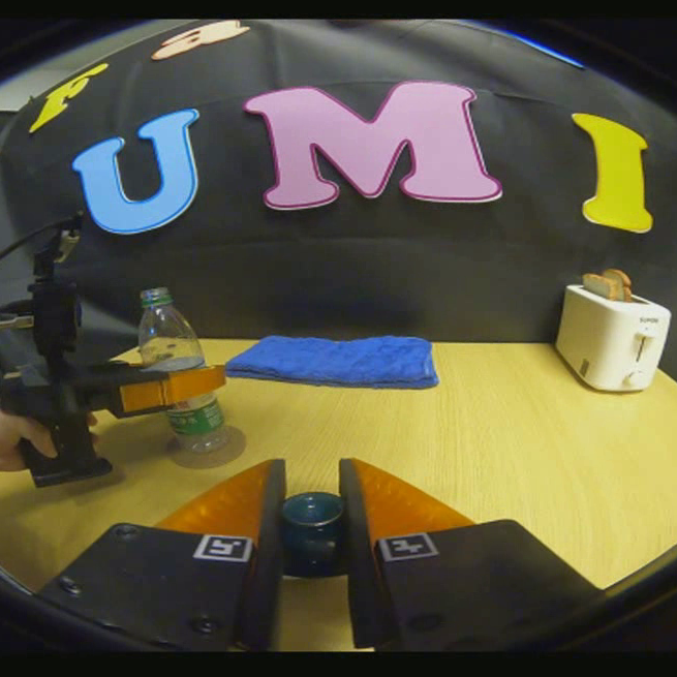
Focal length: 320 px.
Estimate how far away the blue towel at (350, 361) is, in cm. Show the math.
Actual size ~ 35.3 cm
Opposite edges: (228, 361), (432, 361)
Size in pixels = 432 - 228 = 204 px
Distance from the camera = focal length * actual size / size in pixels = 320 * 35.3 / 204 = 55.4 cm
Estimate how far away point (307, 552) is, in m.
0.094
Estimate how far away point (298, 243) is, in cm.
49.5
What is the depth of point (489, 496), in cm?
23.1
